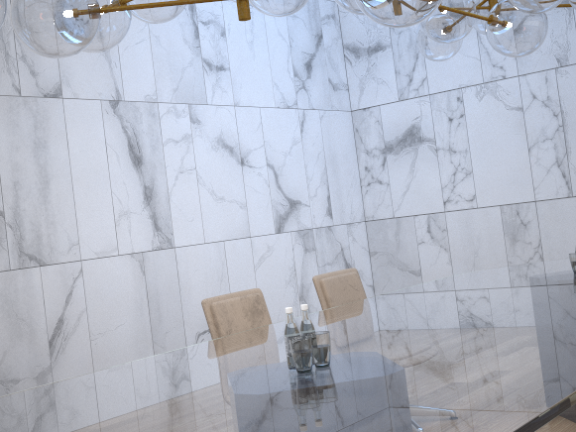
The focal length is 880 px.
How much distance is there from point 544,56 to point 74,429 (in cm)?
705

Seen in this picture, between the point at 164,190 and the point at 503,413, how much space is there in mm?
5638

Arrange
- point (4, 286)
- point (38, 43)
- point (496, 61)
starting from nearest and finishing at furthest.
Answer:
1. point (38, 43)
2. point (4, 286)
3. point (496, 61)

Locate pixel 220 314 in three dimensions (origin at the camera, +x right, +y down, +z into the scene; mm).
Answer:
(-357, 522, 4684)

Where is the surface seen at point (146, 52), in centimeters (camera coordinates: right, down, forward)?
(-121, -140, 745)

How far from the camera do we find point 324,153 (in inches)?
369

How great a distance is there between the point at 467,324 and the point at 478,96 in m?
5.67

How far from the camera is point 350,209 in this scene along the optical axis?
965 cm

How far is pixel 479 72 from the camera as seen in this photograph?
8892 mm

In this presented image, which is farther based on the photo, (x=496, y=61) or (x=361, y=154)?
(x=361, y=154)

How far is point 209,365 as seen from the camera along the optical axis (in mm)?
3408

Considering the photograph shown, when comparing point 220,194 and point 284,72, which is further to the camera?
point 284,72

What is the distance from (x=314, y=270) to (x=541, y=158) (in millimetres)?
2514

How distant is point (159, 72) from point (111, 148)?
907 millimetres

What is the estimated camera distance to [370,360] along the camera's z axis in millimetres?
3058

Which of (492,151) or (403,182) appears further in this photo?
(403,182)

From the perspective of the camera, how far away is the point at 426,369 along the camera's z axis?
276cm

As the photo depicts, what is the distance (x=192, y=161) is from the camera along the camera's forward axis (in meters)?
7.77

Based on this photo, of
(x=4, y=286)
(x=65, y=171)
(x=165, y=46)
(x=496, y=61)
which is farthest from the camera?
(x=496, y=61)

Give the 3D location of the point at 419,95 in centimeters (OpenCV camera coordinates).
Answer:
(141, -128, 932)

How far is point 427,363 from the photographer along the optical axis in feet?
9.39

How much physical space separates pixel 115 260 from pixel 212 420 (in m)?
4.71

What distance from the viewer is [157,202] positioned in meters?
7.38
